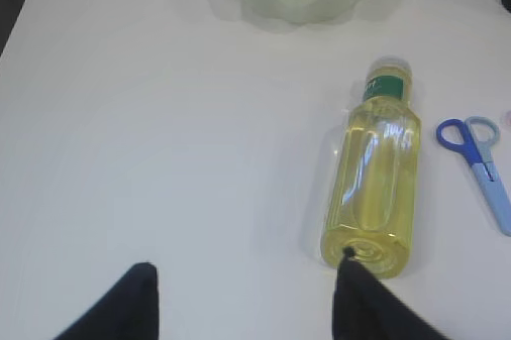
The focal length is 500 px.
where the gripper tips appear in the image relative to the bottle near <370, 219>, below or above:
below
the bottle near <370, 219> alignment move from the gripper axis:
right by 9 centimeters; down by 8 centimeters
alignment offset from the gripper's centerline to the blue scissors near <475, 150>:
right by 20 centimeters; down by 7 centimeters
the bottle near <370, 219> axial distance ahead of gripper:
21 centimeters
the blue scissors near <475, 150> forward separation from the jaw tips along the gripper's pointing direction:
32 centimeters
